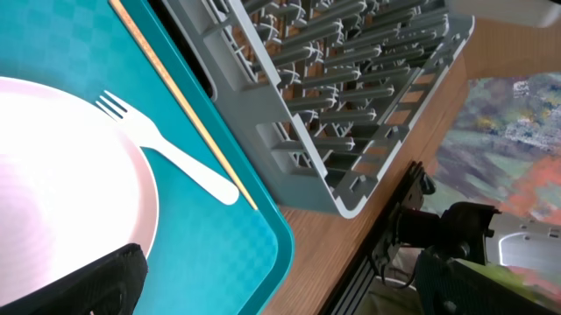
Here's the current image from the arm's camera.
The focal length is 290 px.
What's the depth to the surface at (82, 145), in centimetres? 21.4 cm
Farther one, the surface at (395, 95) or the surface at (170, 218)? the surface at (395, 95)
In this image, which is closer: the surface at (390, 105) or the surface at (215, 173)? the surface at (215, 173)
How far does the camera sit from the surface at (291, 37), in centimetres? 31.8 cm
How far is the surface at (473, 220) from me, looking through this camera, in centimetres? 40.5 cm
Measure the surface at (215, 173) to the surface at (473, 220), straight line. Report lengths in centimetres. 36.9 cm
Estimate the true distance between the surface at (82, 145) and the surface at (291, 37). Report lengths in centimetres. 23.0 cm
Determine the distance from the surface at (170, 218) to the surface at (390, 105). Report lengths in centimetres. 33.1 cm
